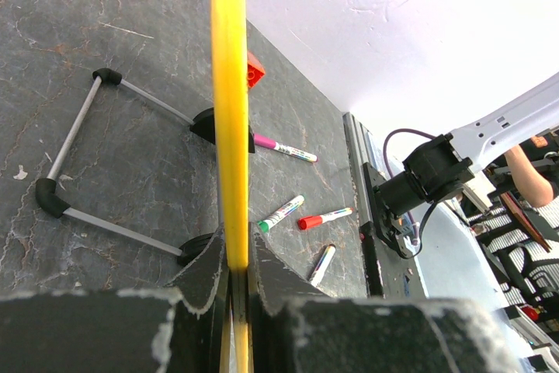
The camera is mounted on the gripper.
> How far is the white marker near (322, 266) from my fingertips?
22.8cm
